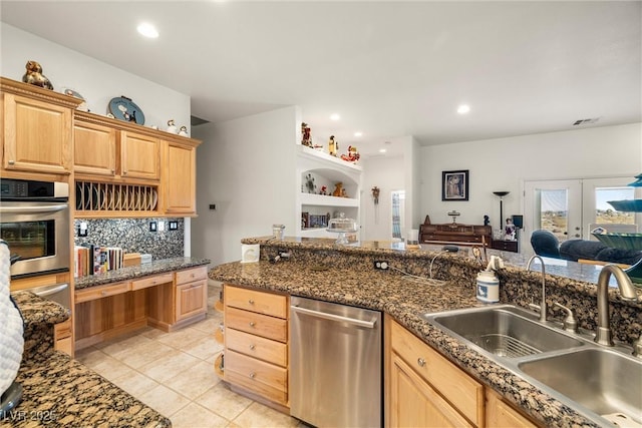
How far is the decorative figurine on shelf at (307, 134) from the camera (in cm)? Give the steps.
Edge pixels: (306, 123), (306, 146)
Real size ≈ 35.9 cm
Size in the image = 146 − 123 = 23 px
Focal length ≈ 280 px
Depth = focal length × real size ÷ size in the image = 280 × 35.9 ÷ 23 = 437.0 cm
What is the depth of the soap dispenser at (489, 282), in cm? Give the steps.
Edge pixels: (492, 255), (486, 302)
Real size ≈ 25.4 cm
Size in the image = √((492 − 486)² + (302 − 255)²) = 47 px
Depth = focal length × real size ÷ size in the image = 280 × 25.4 ÷ 47 = 151.3 cm
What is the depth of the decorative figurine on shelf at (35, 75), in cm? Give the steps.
Edge pixels: (21, 79), (53, 88)
Real size ≈ 26.1 cm
Size in the image = √((53 − 21)² + (88 − 79)²) = 33 px
Depth = focal length × real size ÷ size in the image = 280 × 26.1 ÷ 33 = 221.5 cm
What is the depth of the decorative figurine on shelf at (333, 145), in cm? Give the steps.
Edge pixels: (333, 135), (333, 156)
Real size ≈ 38.0 cm
Size in the image = 156 − 135 = 21 px
Depth = focal length × real size ÷ size in the image = 280 × 38.0 ÷ 21 = 506.7 cm
